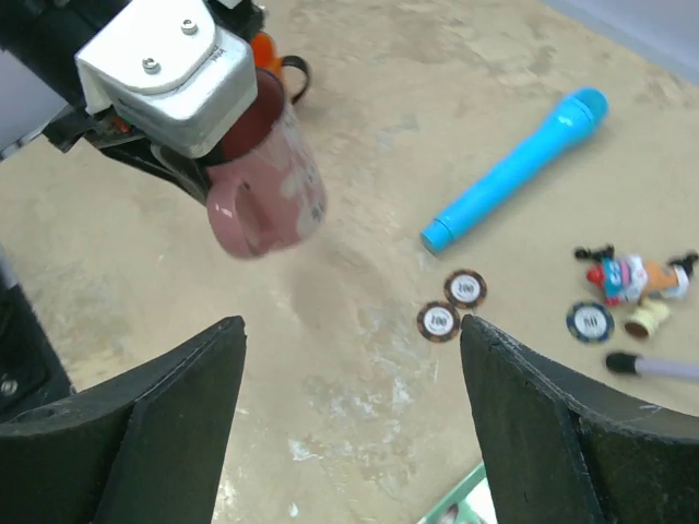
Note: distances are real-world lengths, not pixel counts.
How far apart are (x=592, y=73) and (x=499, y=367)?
54.7 cm

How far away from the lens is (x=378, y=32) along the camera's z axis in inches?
24.32

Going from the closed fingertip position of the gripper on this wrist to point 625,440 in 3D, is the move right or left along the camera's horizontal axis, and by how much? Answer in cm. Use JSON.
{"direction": "right", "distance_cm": 3.5}

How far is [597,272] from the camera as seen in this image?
1.343ft

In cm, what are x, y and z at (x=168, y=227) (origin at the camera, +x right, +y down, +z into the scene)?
(-20.4, -3.9, 53.7)

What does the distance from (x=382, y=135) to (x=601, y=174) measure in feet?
0.769

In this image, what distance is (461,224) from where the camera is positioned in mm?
453

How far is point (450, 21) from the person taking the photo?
60.6 centimetres

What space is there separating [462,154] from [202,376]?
460mm

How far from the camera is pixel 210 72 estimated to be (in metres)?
0.159

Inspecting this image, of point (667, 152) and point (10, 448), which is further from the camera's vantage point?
point (667, 152)

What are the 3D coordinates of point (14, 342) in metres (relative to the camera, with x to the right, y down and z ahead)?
(-0.350, 0.084, 0.493)

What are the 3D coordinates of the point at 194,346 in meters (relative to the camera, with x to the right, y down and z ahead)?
(-0.037, 0.020, 0.112)

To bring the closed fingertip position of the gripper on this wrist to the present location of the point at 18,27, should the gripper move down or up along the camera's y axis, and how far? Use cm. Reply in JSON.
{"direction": "up", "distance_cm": 12.6}

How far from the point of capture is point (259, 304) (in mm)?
479

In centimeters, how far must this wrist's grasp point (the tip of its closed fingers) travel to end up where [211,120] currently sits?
9.3

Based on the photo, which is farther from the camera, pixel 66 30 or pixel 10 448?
pixel 66 30

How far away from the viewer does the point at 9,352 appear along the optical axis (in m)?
0.489

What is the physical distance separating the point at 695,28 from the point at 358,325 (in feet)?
1.564

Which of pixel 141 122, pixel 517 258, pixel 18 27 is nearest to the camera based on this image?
pixel 141 122

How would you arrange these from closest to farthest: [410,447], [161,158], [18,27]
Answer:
[18,27] < [161,158] < [410,447]

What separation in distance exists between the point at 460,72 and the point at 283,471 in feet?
1.565

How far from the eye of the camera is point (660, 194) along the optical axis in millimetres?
461

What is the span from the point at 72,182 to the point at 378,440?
48.3cm

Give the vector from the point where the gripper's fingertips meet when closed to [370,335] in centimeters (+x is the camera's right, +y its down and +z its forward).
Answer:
(2.1, 4.1, 29.8)

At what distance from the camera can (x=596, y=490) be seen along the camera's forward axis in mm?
64

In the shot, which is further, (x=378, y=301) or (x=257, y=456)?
(x=378, y=301)
